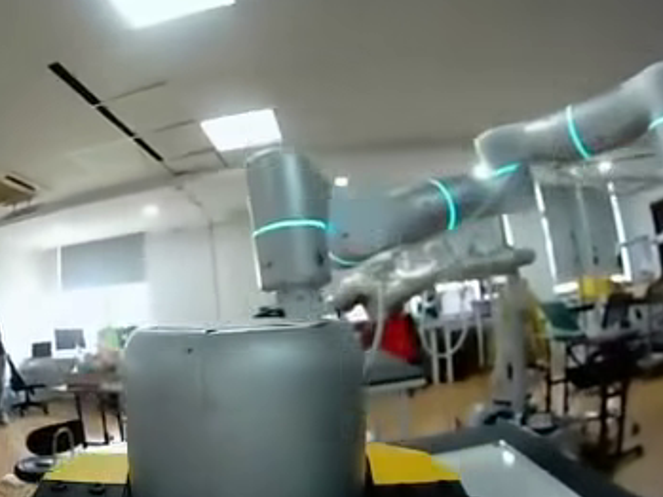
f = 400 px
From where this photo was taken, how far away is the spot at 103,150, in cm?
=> 306.8
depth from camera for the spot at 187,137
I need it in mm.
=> 3253
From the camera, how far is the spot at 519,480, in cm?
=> 44.3
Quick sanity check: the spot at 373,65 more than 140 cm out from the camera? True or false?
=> true
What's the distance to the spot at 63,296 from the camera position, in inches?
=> 174.6
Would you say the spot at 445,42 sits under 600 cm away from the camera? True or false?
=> true
